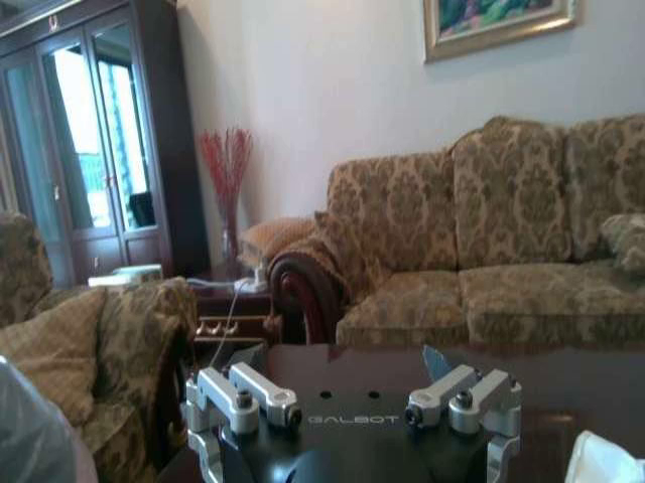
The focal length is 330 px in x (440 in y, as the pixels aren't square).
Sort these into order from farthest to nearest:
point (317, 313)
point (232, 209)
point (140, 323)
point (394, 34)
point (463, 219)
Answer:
point (232, 209) > point (394, 34) > point (463, 219) > point (317, 313) > point (140, 323)

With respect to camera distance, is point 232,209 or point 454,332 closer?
point 454,332

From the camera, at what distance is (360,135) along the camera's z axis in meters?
2.262

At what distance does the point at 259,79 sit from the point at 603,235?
2.199m

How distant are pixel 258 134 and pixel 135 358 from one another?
5.538 feet

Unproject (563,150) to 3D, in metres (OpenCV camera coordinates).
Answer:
(1.218, -0.369, 1.670)

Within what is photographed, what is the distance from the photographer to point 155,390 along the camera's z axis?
3.472 ft

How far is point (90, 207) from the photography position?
2.551m

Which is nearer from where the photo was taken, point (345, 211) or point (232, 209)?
point (345, 211)

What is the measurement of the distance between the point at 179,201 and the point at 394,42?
1.725 m

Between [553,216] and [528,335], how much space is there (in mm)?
739

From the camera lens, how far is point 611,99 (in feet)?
5.918

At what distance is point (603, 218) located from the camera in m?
1.570

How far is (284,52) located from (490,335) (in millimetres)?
1947

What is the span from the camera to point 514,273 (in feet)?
4.933

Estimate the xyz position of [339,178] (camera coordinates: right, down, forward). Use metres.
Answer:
(0.082, -0.316, 2.035)

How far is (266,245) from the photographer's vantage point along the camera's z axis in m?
1.940

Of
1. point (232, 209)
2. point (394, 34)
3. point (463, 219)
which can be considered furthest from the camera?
point (232, 209)

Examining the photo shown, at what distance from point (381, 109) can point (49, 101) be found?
2.561 m

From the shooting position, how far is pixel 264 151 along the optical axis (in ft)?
8.175

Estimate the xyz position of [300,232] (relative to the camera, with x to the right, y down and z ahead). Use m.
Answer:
(-0.154, -0.063, 2.022)

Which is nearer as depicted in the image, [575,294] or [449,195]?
[575,294]

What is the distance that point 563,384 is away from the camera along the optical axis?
688 millimetres
